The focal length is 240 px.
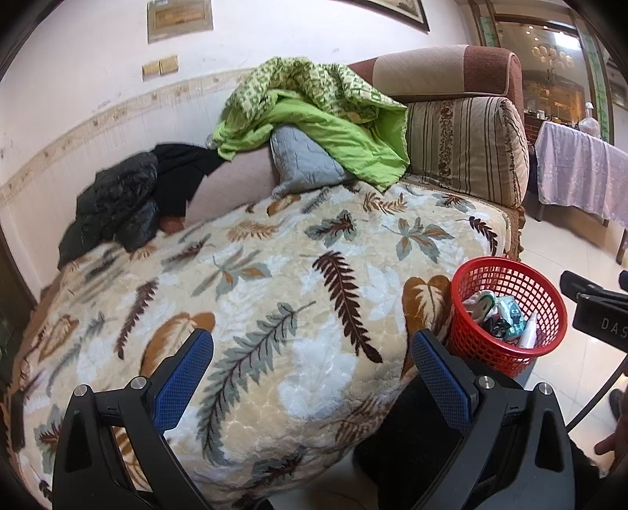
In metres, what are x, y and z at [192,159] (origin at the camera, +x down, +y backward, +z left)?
(-0.380, -0.760, 0.449)

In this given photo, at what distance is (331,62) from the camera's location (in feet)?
3.407

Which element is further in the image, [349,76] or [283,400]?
[349,76]

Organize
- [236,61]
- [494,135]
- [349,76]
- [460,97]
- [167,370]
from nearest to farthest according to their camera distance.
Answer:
[167,370] → [494,135] → [460,97] → [349,76] → [236,61]

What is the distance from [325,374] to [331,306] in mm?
98

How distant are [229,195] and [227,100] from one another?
1.611 ft

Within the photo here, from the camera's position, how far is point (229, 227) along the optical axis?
2.078 ft

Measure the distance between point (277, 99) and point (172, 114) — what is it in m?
0.473

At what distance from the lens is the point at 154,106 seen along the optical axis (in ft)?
2.358

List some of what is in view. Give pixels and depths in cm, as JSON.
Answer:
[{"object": "black jacket", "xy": [117, 204], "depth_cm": 58.6}, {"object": "striped cushion", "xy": [466, 144], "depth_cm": 56.4}, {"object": "leaf-patterned blanket", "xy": [255, 297], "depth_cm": 35.9}, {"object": "green quilt", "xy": [314, 121], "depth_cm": 77.4}, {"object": "grey pillow", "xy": [302, 165], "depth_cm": 75.8}]

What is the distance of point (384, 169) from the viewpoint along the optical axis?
2.522 feet

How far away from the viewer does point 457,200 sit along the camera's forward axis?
0.567m

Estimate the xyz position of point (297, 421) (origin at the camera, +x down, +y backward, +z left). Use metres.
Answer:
(0.170, -0.216, 0.017)

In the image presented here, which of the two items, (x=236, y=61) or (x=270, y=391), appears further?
(x=236, y=61)

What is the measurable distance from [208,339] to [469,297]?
395 millimetres

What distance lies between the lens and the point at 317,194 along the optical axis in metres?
0.770

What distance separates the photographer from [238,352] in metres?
0.268

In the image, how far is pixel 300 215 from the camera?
57.8cm
